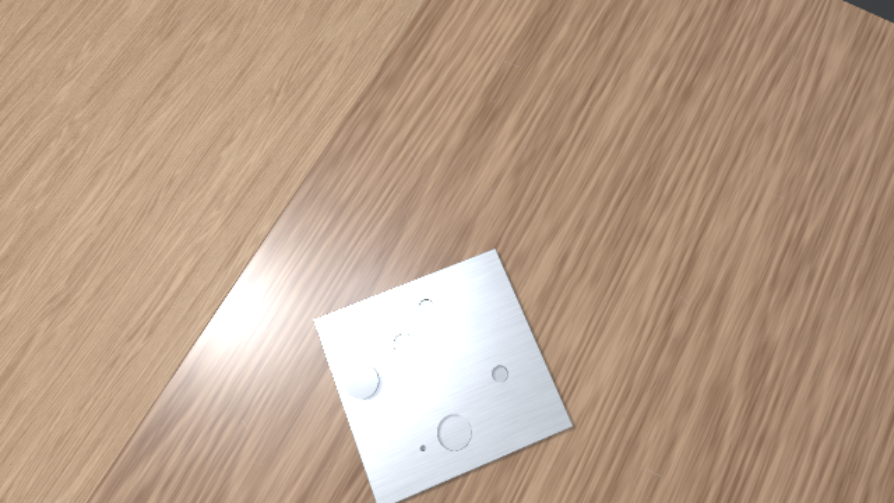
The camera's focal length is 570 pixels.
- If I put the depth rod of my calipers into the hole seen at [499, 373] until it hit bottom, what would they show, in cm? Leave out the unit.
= 0.5
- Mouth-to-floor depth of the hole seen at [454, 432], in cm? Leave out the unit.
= 0.5
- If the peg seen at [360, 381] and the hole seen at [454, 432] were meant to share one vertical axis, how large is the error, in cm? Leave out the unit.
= 7.8
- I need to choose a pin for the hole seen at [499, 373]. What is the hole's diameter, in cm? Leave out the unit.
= 1.3
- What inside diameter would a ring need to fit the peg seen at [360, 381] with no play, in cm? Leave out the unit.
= 2.6
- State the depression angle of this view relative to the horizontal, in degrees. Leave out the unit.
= 75
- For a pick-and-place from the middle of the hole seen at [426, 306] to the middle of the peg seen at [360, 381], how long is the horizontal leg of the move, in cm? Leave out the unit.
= 7.4
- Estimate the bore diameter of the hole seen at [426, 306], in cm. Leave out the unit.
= 1.2
